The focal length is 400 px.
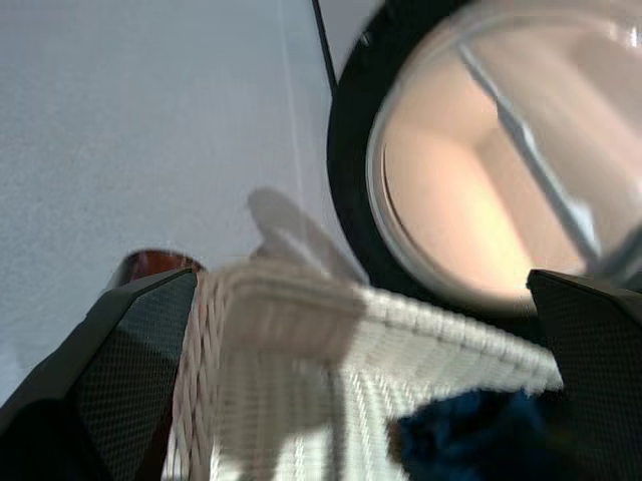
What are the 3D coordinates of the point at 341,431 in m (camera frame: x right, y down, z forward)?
(0.013, 0.120, 0.248)

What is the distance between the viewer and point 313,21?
4.726ft

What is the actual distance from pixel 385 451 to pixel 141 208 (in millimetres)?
565

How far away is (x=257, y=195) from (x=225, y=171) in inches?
3.21

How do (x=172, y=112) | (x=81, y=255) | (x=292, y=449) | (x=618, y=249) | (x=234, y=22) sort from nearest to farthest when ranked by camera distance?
(x=292, y=449)
(x=618, y=249)
(x=81, y=255)
(x=172, y=112)
(x=234, y=22)

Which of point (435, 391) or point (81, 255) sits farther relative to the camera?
point (81, 255)

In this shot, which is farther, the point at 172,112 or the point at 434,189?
the point at 172,112

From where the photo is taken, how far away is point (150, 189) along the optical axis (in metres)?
0.690

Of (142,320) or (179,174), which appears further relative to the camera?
(179,174)

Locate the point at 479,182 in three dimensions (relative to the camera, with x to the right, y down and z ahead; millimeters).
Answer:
(155, -59, 385)

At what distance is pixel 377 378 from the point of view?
28.3 centimetres

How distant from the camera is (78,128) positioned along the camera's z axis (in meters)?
0.687

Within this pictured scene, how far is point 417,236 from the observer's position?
1.350ft

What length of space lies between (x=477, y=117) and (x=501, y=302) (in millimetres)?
175

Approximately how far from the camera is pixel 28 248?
542 millimetres

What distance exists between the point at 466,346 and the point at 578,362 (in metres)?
0.206

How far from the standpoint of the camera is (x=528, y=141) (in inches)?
13.37

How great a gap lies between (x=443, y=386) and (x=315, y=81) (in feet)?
3.546

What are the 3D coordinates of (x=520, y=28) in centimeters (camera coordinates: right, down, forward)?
(15.4, -16.6, 30.2)

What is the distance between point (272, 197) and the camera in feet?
2.702

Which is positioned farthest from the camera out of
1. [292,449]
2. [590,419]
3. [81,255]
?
[81,255]

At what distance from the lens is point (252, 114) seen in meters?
0.953
